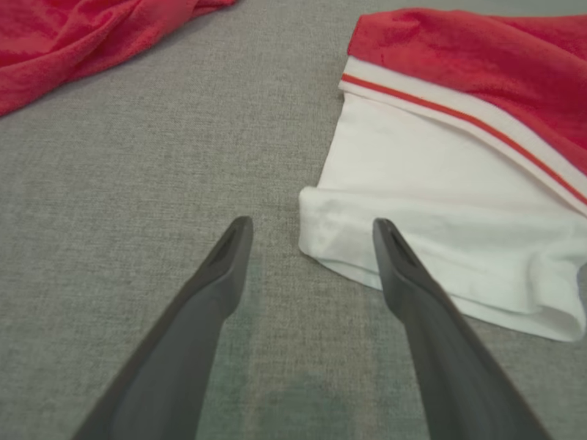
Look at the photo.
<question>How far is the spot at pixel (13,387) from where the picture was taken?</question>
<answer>10.3 centimetres</answer>
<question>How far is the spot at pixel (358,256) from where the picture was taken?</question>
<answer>12.0 centimetres</answer>
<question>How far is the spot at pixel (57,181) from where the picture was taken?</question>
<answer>13.8 centimetres</answer>
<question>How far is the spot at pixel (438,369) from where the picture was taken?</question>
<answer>6.2 centimetres</answer>
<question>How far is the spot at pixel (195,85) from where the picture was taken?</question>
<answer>16.8 centimetres</answer>
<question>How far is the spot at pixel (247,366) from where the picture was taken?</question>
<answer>10.9 centimetres</answer>
